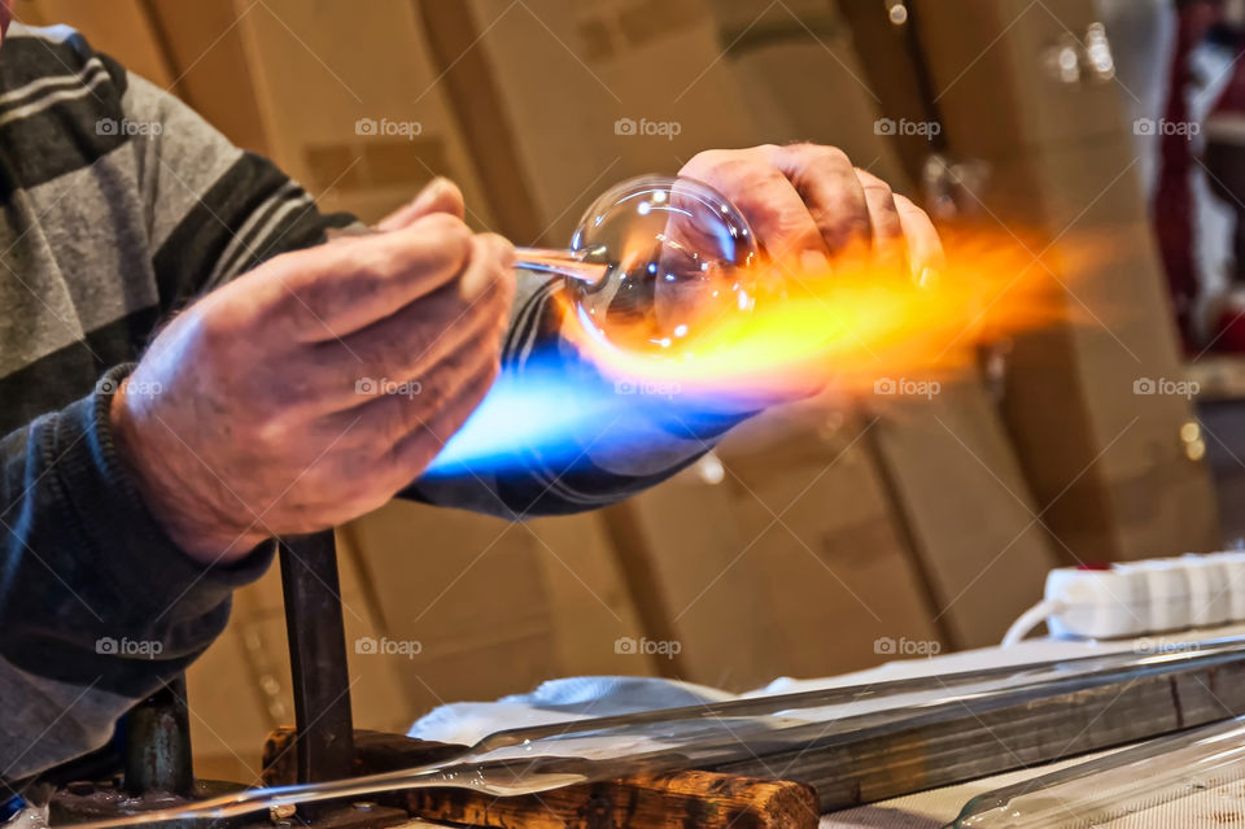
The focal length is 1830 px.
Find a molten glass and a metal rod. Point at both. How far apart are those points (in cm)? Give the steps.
Molten glass: at (656, 265), depth ≈ 59.1 cm
Metal rod: at (317, 657), depth ≈ 62.2 cm
Offset in the image plane ≈ 17.4 cm
Depth offset = 62.2 - 59.1 = 3.1 cm
Straight-line distance = √(offset in the image plane² + depth offset²) = √(17.4² + 3.1²) = 17.7 cm
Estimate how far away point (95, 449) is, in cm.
56.1
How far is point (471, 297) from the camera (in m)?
0.516
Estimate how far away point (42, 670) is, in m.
0.594
